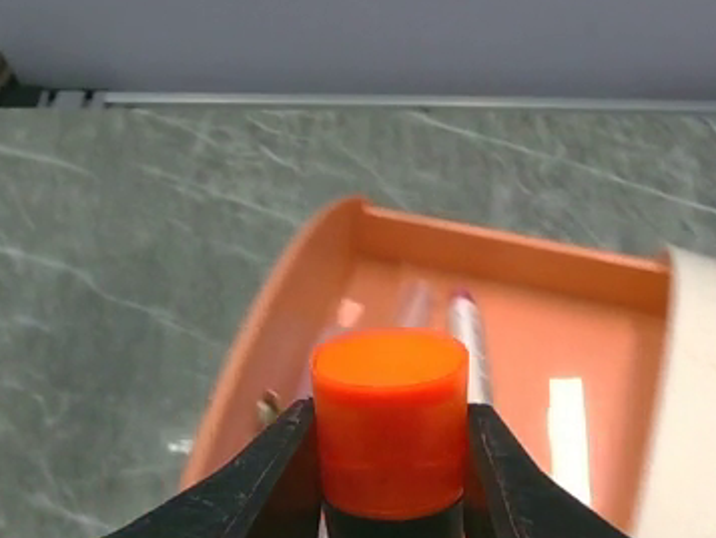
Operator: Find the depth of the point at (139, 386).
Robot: Close to 495 millimetres.
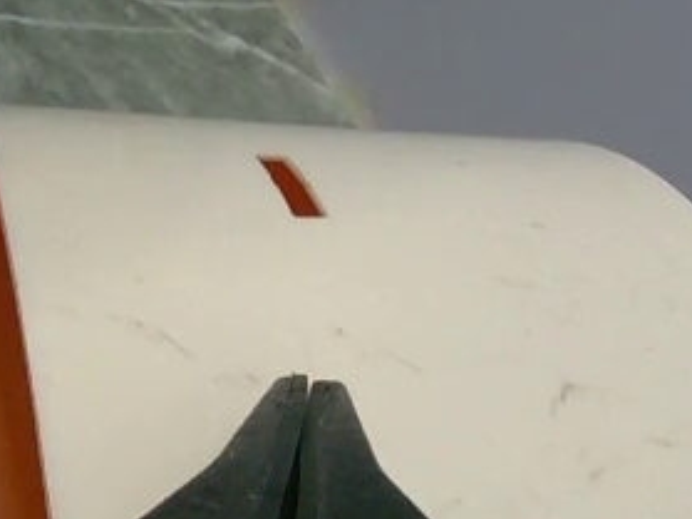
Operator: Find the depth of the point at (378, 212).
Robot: Close to 191 millimetres.
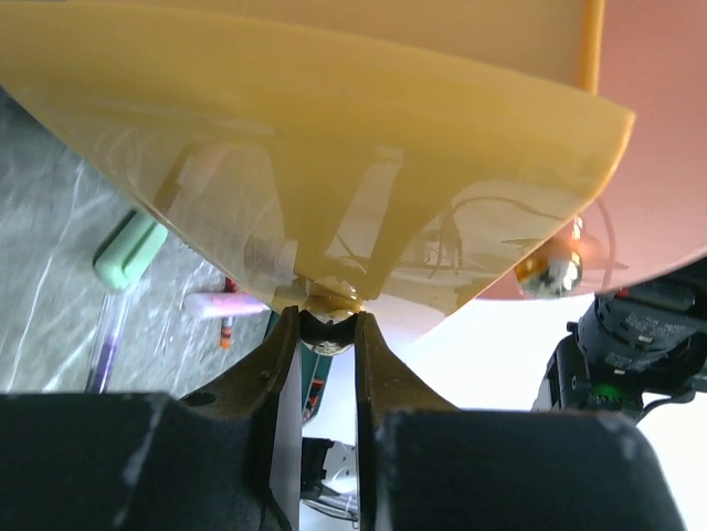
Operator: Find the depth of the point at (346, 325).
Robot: Close to 135 millimetres.
